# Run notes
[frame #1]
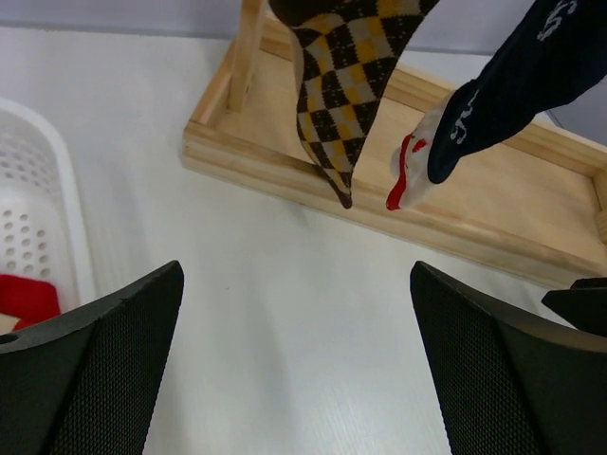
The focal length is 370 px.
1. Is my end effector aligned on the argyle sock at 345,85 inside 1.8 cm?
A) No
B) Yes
A
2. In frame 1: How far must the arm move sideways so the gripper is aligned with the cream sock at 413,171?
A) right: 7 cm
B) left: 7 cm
A
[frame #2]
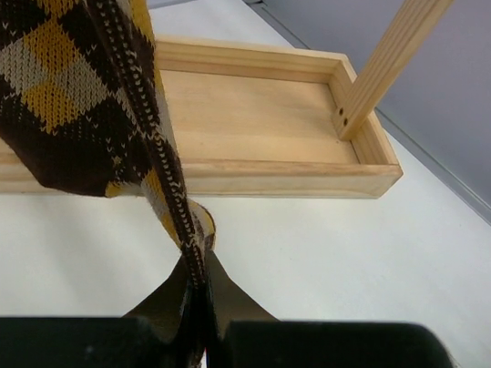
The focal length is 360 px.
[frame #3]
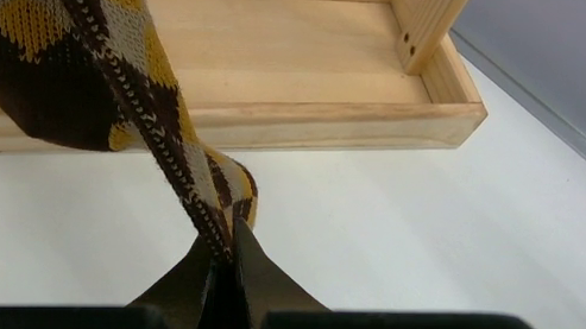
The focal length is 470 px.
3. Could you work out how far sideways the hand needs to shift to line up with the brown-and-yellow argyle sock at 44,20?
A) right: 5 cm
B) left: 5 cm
B
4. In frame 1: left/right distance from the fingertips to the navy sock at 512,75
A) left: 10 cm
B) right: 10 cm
B
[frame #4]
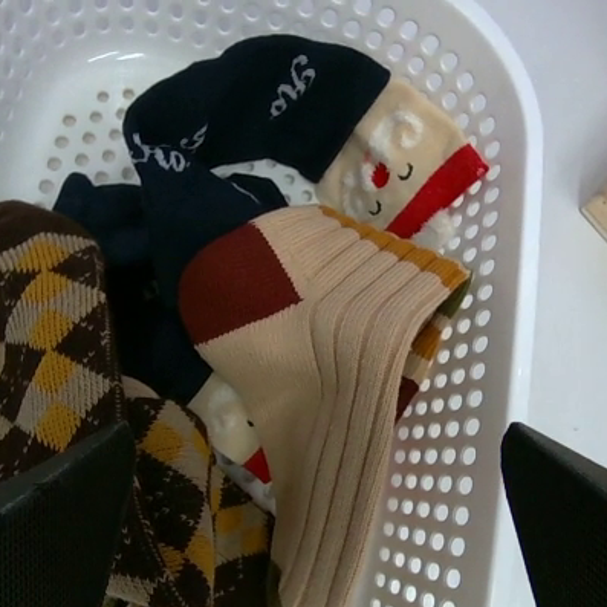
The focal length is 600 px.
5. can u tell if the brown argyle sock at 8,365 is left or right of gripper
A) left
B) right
A
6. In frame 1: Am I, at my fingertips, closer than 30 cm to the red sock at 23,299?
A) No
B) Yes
B
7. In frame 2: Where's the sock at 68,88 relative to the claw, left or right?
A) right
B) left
B
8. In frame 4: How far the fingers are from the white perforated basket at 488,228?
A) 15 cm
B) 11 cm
A
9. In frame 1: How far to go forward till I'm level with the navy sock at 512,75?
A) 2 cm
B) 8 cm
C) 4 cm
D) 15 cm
B
